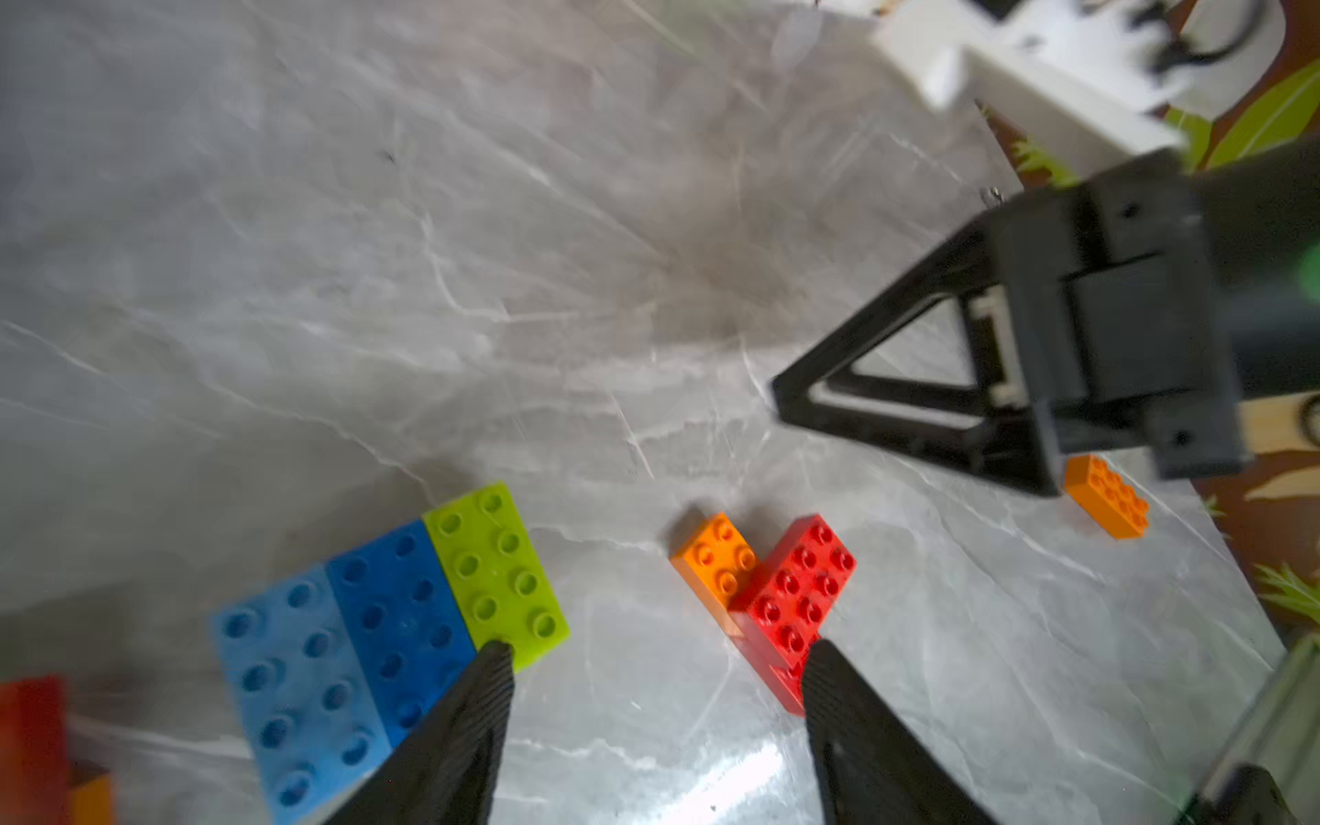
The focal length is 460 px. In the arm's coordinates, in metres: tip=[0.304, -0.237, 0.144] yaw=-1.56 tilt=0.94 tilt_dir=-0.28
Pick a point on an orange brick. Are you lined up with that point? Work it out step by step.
Orange brick: pixel (712, 562)
Going straight down, the gripper lands at: (566, 649)
Gap right in the picture ≈ 0.071 m
Gap up in the picture ≈ 0.034 m
Picture right, in the arm's axes = (cos(yaw), sin(yaw)) = (cos(-1.56), sin(-1.56)) = (0.011, -1.000)
Picture up, in the arm's axes = (-sin(yaw), cos(yaw)) = (1.000, 0.011)
Move = gap right × picture right + gap up × picture up = 0.071 × (0.011, -1.000) + 0.034 × (1.000, 0.011) = (0.035, -0.071) m
Goal = tip + move = (0.304, -0.237) + (0.035, -0.071) = (0.339, -0.308) m
Distance to move = √(0.035² + (-0.071)²) = 0.079 m
Lined up (within 0.02 m)? 0.079 ≥ 0.02, so no
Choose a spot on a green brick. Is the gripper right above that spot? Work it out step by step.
Green brick: pixel (511, 611)
Going straight down, the gripper lands at: (566, 649)
Gap right in the picture ≈ -0.022 m
Gap up in the picture ≈ 0.012 m
Picture right, in the arm's axes = (cos(yaw), sin(yaw)) = (cos(-1.56), sin(-1.56)) = (0.011, -1.000)
Picture up, in the arm's axes = (-sin(yaw), cos(yaw)) = (1.000, 0.011)
Move = gap right × picture right + gap up × picture up = -0.022 × (0.011, -1.000) + 0.012 × (1.000, 0.011) = (0.012, 0.022) m
Goal = tip + move = (0.304, -0.237) + (0.012, 0.022) = (0.316, -0.215) m
Distance to move = √(0.012² + 0.022²) = 0.025 m
Lined up (within 0.02 m)? 0.025 ≥ 0.02, so no
